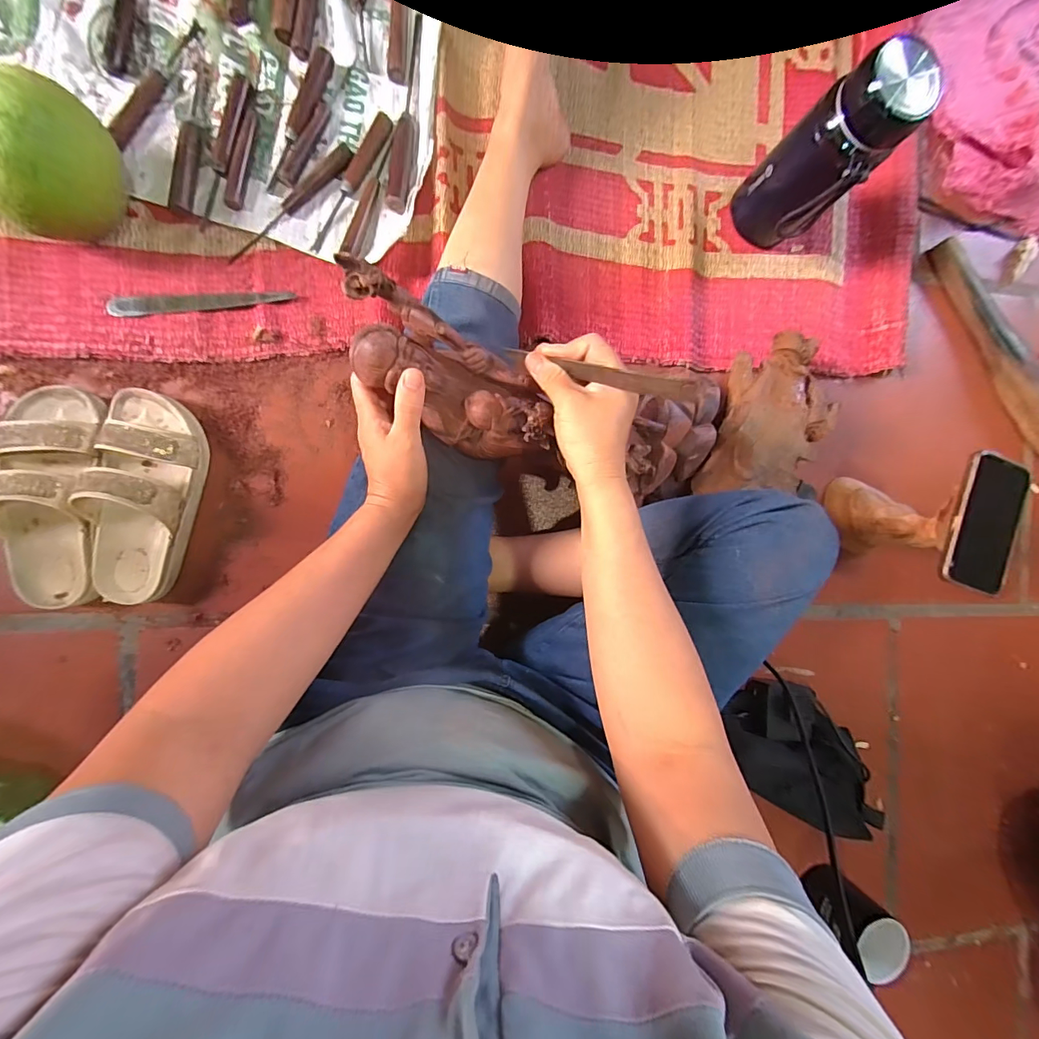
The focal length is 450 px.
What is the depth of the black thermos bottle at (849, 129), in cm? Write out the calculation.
Endpoints: (741, 237), (933, 49)
Physical size ≈ 31.8 cm
Size in the image = √((933 - 741)² + (237 - 49)²) = 269 px
Depth = focal length · physical size / size in the image = 450 · 31.8 / 269 = 53.2 cm
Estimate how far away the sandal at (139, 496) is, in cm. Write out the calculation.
Endpoints: (164, 396), (105, 603)
Physical size ≈ 23.0 cm
Size in the image = √((164 - 105)² + (603 - 396)²) = 215 px
Depth = focal length · physical size / size in the image = 450 · 23.0 / 215 = 48.1 cm
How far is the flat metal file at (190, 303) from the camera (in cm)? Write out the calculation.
Endpoints: (105, 308), (298, 298)
Physical size ≈ 22.3 cm
Size in the image = √((298 - 105)² + (308 - 298)²) = 193 px
Depth = focal length · physical size / size in the image = 450 · 22.3 / 193 = 52.0 cm
